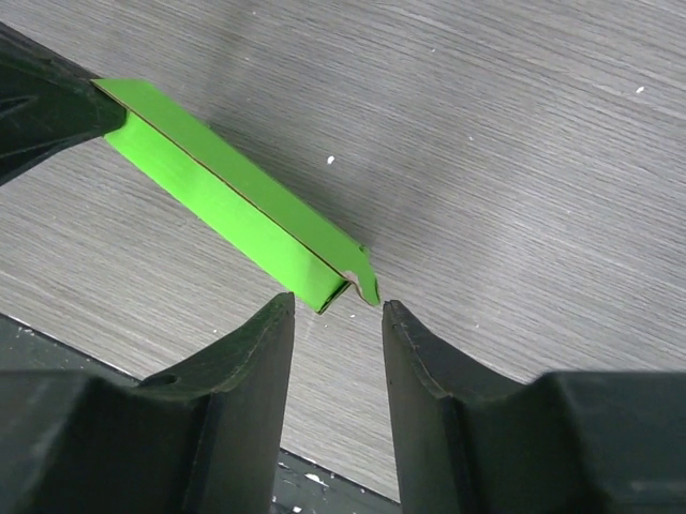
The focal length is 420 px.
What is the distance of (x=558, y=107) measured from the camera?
0.23 metres

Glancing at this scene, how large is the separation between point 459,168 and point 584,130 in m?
0.07

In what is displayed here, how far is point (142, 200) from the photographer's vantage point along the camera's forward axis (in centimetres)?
27.0

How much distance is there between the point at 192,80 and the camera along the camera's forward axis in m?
0.25

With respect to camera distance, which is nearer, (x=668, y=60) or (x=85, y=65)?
(x=668, y=60)

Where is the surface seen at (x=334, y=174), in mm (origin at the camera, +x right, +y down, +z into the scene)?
(-6, -49, 251)

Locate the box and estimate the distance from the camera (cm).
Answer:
(236,209), 17.3 cm

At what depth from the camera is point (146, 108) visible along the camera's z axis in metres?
0.17

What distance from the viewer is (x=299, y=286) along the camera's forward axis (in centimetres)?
17.7

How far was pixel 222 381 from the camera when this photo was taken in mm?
74

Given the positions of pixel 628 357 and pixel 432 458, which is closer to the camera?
pixel 432 458

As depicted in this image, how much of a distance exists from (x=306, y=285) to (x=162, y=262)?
0.14 m

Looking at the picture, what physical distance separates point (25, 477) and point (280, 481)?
29.2cm

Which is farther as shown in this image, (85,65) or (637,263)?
(85,65)

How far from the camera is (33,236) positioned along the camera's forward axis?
0.931 ft

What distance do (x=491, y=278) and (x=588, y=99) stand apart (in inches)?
4.41

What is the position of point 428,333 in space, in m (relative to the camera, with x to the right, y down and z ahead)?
(0.021, 0.020, 0.107)

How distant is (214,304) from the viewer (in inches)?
10.79
